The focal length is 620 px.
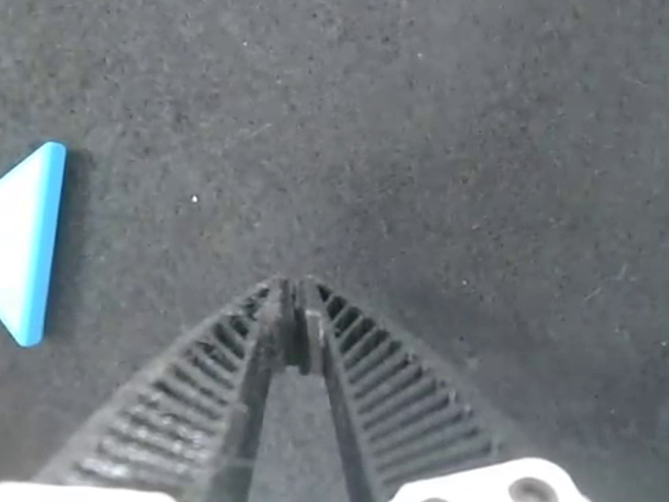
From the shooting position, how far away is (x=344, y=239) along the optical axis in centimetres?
14.6

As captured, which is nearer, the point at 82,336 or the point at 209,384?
the point at 209,384

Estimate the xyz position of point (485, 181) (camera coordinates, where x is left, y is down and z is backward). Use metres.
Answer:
(-0.035, -0.016, -0.143)

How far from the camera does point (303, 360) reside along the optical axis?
126 millimetres

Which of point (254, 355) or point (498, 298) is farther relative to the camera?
point (498, 298)

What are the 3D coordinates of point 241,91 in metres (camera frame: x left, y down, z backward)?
(0.022, -0.038, -0.147)

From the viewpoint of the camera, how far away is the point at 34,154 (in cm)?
14.5

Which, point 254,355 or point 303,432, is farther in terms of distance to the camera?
point 303,432

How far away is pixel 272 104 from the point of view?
147 mm

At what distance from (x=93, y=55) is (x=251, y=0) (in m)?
0.041

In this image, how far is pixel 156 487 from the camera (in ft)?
0.264

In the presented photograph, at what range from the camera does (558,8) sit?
140 mm

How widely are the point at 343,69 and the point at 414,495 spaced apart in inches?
3.91

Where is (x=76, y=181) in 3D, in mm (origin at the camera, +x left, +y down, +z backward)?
(63, -17, -152)

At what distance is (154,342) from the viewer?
0.494 ft

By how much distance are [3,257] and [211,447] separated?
88mm

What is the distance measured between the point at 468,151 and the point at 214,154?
0.197 feet

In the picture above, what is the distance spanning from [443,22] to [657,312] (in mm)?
82

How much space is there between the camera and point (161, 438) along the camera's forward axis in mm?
88

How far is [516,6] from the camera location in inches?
5.55

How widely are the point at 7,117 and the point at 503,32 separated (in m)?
0.121
